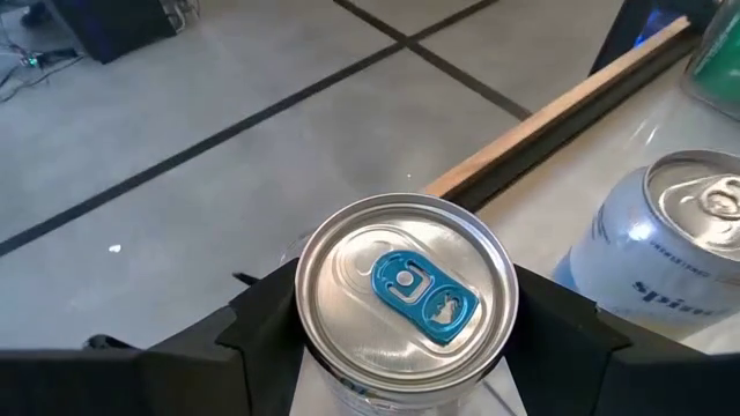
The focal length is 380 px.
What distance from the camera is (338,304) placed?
85 mm

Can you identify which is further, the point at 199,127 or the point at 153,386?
the point at 199,127

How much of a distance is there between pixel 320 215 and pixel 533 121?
3.753 ft

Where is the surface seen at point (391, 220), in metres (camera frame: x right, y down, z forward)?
(0.005, 0.002, 0.097)

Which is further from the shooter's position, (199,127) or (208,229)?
(199,127)

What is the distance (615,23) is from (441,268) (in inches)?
20.61

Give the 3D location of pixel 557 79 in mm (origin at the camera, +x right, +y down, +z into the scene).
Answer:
(879, -627, 1762)

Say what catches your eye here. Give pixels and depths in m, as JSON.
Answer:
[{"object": "silver can", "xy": [404, 294], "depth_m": 0.085}]

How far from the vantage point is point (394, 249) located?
0.092m

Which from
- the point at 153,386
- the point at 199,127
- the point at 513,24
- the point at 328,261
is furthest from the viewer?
the point at 513,24

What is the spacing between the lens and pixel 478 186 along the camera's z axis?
11.53 inches

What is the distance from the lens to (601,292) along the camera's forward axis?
0.592 ft

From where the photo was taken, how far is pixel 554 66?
1818 millimetres

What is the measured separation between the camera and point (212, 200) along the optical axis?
150.6cm

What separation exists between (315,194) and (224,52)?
1276mm

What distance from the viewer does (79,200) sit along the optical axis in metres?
1.585

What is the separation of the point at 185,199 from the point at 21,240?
2.149ft

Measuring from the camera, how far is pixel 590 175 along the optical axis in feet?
0.988
